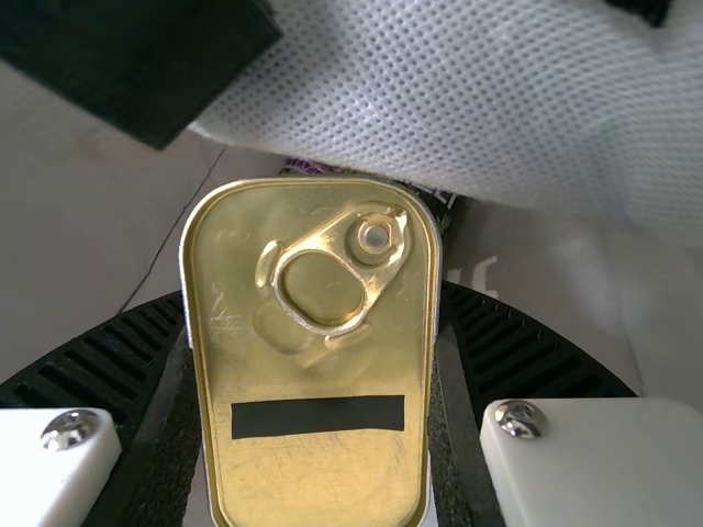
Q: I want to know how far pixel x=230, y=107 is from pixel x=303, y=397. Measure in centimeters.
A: 6.2 cm
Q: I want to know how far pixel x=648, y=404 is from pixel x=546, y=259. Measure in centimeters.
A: 23.5 cm
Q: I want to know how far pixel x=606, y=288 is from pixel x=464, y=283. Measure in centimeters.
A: 8.8 cm
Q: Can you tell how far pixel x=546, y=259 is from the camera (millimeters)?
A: 283 mm
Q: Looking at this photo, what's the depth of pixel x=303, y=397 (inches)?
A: 3.7 in
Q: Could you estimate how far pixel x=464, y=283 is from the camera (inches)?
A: 10.9 in
